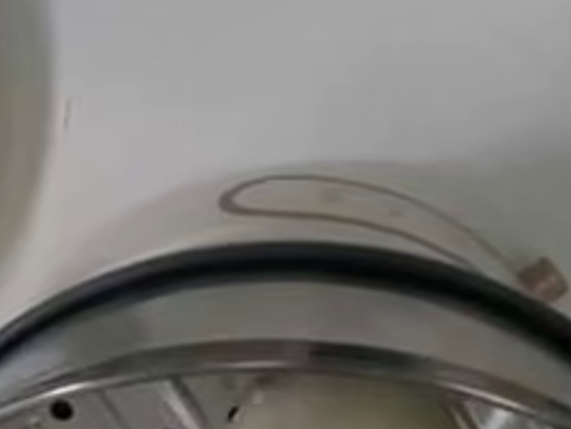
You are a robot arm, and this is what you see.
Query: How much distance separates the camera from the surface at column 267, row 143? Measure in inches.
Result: 14.9 in
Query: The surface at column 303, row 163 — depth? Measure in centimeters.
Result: 38.1 cm
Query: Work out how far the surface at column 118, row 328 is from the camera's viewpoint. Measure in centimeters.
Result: 23.4 cm
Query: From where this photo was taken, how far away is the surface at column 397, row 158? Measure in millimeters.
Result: 380 mm
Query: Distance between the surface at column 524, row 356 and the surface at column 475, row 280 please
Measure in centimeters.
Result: 3.2 cm
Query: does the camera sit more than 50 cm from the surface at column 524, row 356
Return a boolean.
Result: False
